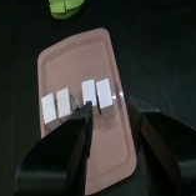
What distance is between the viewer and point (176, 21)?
33.0cm

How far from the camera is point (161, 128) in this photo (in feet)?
0.316

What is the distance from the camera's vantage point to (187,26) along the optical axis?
32.2 cm

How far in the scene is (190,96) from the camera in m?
0.282

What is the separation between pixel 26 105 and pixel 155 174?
0.276 m

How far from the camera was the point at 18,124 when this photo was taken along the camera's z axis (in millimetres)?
330

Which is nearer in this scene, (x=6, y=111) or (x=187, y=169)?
(x=187, y=169)

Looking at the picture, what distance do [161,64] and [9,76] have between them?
275mm

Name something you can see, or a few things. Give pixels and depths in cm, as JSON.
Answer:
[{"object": "pink tray", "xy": [66, 70], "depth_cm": 34.3}]

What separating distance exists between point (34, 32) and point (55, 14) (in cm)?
6.6

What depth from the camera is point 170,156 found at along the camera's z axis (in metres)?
0.079

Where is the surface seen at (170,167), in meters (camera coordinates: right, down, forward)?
(0.030, 0.021, 0.080)

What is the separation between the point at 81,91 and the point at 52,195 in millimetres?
254

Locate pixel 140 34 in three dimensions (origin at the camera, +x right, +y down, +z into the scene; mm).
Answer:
(74, -83, 337)

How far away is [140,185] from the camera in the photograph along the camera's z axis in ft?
0.877

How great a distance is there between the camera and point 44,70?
0.351 m

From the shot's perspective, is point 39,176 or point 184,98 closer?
point 39,176
